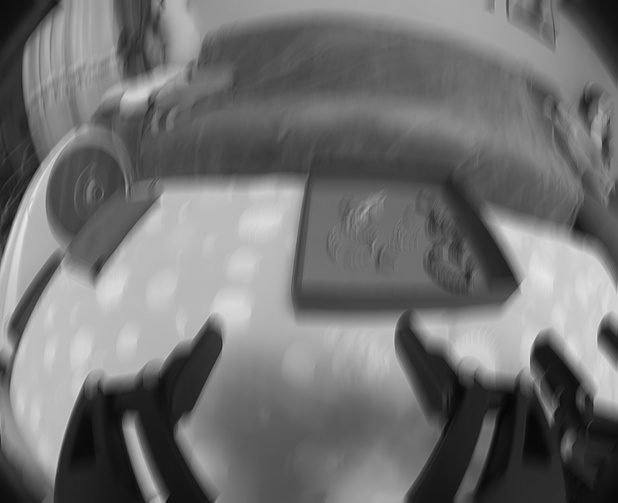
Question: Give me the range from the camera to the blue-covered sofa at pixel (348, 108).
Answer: 73 centimetres

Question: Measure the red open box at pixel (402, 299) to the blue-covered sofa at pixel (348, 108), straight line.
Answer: 79 centimetres

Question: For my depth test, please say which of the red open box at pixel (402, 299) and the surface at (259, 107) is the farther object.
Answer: the surface at (259, 107)

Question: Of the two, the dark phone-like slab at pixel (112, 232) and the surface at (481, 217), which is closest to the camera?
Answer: the surface at (481, 217)

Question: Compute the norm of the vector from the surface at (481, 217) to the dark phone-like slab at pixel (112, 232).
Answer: 57 centimetres

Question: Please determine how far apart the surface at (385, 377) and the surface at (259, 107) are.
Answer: 97 centimetres

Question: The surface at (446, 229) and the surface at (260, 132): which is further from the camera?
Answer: the surface at (260, 132)

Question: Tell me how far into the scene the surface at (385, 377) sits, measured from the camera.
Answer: 18 centimetres

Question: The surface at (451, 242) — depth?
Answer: 29 centimetres

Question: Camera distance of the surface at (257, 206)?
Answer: 35 centimetres

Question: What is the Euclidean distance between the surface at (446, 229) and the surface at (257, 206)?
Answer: 28 centimetres

